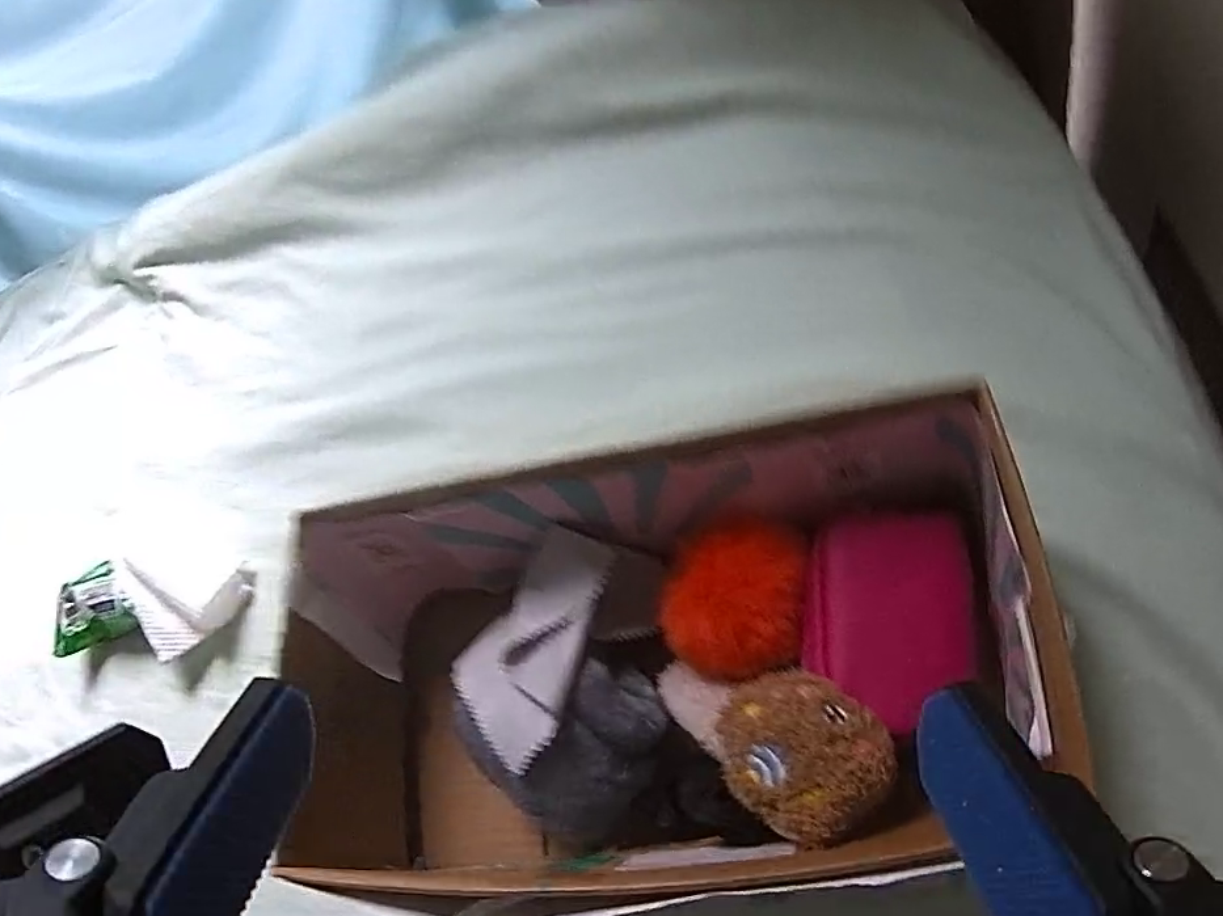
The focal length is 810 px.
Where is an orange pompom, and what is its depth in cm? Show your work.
Location: (733, 599)
Edges: (725, 683), (740, 516)
Size in the image = sqrt((740 - 725)^2 + (683 - 516)^2) = 168 px
Physical size: about 7.0 cm
Depth = focal length * physical size / size in the image = 810 * 7.0 / 168 = 33.8 cm
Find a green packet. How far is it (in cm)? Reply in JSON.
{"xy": [93, 608], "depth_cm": 48.1}
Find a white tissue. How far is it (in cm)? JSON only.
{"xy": [189, 606], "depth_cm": 45.6}
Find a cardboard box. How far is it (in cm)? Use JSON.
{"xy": [346, 756], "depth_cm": 33.9}
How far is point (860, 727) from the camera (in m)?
0.259
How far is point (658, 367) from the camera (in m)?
0.454
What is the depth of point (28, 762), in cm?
48.3
